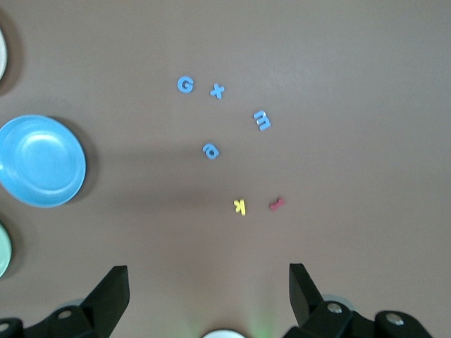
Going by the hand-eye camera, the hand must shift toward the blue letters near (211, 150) up.
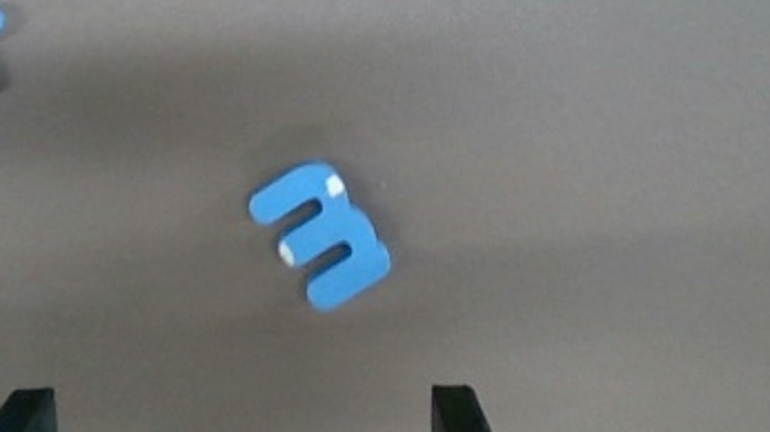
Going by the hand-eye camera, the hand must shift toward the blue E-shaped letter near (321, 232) up.
